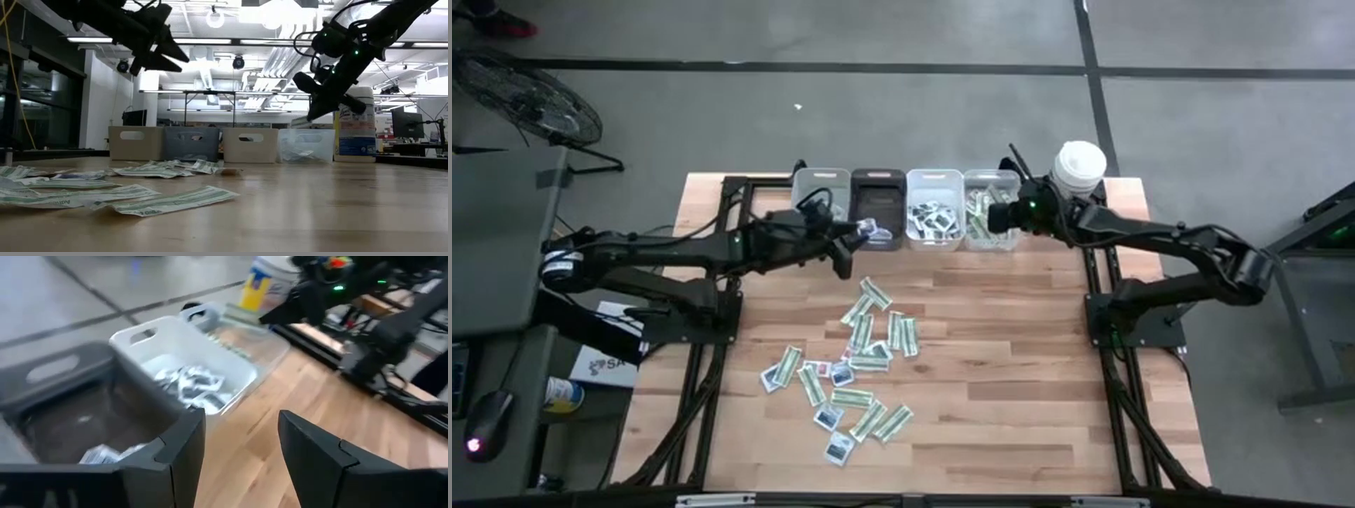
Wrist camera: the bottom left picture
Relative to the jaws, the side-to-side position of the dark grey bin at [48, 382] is 0.23 m left.
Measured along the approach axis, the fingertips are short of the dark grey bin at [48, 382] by 0.17 m.
